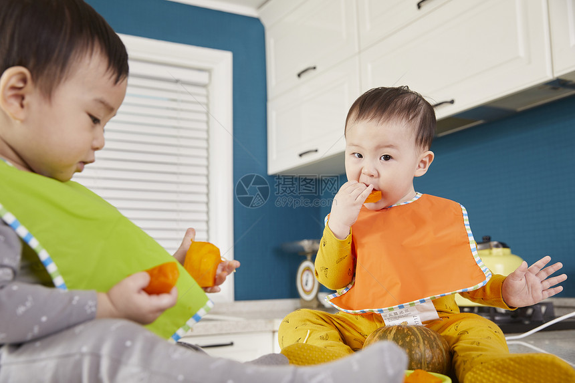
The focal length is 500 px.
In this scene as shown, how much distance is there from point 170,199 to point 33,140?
208 cm

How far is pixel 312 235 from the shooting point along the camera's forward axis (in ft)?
9.07

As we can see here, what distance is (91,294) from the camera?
541 millimetres

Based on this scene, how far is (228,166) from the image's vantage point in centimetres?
273

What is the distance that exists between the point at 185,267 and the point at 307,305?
6.49ft

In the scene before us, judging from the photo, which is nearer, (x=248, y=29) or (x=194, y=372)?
(x=194, y=372)

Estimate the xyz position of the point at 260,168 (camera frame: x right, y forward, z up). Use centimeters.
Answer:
(-16, 287, 13)

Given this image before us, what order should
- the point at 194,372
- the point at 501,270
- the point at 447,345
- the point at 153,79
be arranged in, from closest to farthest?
the point at 194,372, the point at 447,345, the point at 501,270, the point at 153,79

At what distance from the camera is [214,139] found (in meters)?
2.80

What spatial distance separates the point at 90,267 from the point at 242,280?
7.27ft

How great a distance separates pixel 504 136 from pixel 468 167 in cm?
21

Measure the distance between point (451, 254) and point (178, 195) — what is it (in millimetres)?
2010

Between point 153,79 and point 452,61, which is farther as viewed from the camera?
point 153,79

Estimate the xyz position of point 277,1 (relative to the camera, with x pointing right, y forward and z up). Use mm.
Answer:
(-52, 2701, 1030)

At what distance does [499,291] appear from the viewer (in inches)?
36.3

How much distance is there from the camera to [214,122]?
9.18 ft

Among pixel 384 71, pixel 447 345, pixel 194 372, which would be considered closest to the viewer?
pixel 194 372

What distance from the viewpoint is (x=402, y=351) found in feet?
1.43

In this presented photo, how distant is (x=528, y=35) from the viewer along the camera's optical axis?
1.48 meters

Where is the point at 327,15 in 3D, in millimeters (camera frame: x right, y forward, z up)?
(188, 2361, 834)

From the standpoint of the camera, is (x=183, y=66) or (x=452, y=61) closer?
(x=452, y=61)

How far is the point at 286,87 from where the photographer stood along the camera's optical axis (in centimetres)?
267

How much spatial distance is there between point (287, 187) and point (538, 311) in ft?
3.19
